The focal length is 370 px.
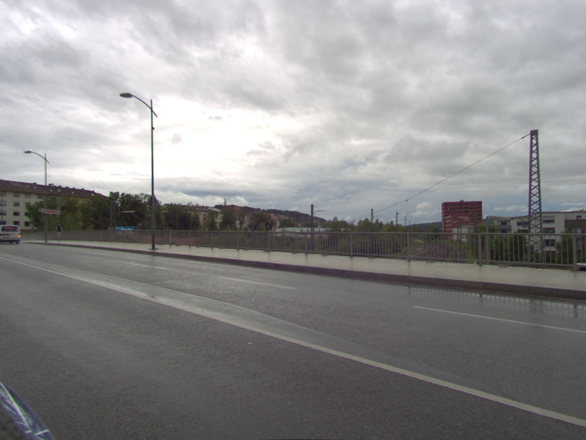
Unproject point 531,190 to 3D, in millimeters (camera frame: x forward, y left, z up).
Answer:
(23507, -15612, 1853)

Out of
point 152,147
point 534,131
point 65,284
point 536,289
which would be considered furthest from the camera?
point 534,131

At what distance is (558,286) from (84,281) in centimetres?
1157

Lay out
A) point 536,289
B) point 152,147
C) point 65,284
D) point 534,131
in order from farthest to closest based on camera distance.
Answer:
1. point 534,131
2. point 152,147
3. point 65,284
4. point 536,289

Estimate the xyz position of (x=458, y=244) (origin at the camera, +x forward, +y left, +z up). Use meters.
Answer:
(11.86, -5.44, -0.77)

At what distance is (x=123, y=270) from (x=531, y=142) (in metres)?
24.9

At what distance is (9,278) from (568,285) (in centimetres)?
1450

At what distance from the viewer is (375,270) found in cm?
1125

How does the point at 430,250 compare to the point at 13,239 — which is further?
the point at 13,239

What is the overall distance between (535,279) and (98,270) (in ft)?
43.6

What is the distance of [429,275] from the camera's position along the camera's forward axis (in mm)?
9812

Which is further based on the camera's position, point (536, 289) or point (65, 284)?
point (65, 284)

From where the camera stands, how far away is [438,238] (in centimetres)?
1236

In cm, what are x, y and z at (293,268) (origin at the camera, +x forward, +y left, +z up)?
(1286, -4, -167)

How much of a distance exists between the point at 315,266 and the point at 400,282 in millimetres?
3198

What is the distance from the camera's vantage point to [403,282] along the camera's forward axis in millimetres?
9789

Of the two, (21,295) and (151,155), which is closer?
(21,295)

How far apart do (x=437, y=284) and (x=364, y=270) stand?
99.1 inches

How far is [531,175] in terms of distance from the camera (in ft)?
76.9

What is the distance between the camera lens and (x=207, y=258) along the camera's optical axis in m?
16.5

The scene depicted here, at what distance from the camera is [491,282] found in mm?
8515

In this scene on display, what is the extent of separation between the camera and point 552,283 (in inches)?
323

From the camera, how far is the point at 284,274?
12.0 m
